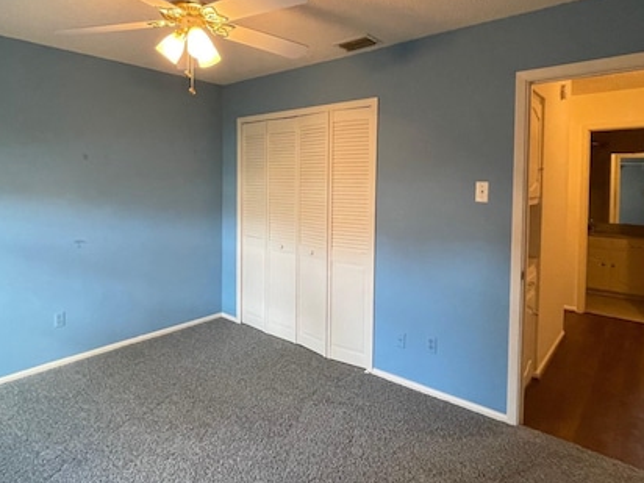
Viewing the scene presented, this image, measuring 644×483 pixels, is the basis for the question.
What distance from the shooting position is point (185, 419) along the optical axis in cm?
249

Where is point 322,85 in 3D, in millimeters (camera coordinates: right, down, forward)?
(0, -1316, 3150)

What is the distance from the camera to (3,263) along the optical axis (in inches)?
107

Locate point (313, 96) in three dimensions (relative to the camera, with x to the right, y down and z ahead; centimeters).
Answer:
(-8, -125, 323)

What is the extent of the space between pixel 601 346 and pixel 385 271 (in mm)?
2355

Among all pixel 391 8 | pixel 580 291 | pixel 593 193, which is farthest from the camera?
pixel 593 193

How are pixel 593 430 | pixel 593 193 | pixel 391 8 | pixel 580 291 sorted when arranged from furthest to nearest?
pixel 593 193, pixel 580 291, pixel 593 430, pixel 391 8

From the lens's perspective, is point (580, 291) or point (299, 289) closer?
point (299, 289)

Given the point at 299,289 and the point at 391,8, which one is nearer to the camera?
the point at 391,8

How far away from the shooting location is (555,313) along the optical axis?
3777mm

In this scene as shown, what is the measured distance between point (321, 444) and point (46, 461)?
1.41 m

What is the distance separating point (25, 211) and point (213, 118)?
1838 millimetres

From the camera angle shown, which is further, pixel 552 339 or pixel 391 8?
pixel 552 339

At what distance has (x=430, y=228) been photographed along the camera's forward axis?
8.98 feet

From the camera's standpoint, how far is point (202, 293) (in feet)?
13.3

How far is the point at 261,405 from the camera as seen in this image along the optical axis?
2.67 m

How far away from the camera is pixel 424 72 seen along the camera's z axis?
2609 millimetres

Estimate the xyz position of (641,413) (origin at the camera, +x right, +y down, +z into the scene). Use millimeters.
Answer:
(2020, 1057, 2768)

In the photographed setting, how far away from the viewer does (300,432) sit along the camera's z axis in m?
2.43

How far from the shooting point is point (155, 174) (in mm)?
3476

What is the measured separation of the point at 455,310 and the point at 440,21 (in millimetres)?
1835

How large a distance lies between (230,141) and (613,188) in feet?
17.4

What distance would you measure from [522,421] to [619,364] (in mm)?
1496
